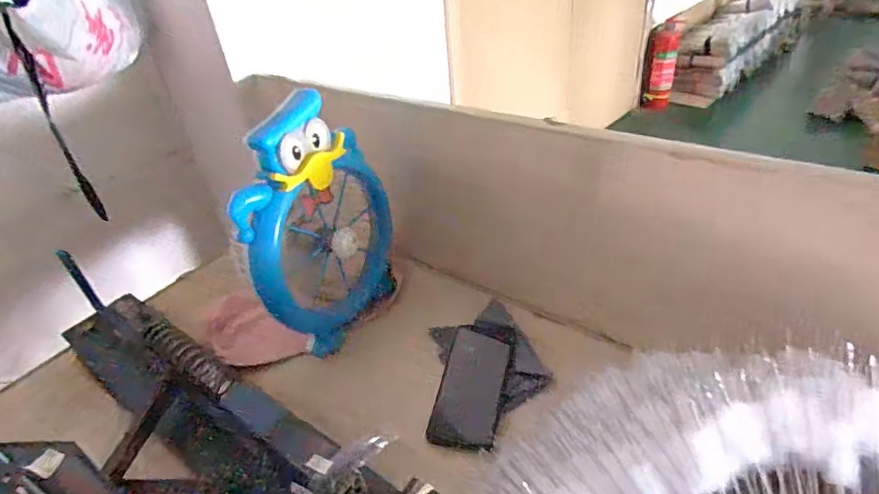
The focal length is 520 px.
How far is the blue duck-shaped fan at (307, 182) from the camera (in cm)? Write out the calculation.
Opposite edges: (257, 126), (360, 316)
Real size parallel to the image plane ≈ 27.4 cm
Size in the image = √((360 - 257)² + (316 - 126)²) = 216 px
Depth = focal length × real size / size in the image = 520 × 27.4 / 216 = 66.0 cm
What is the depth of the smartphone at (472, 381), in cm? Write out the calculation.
Opposite edges: (487, 335), (456, 448)
Real size parallel to the image plane ≈ 13.7 cm
Size in the image = √((487 - 456)² + (448 - 335)²) = 117 px
Depth = focal length × real size / size in the image = 520 × 13.7 / 117 = 60.9 cm
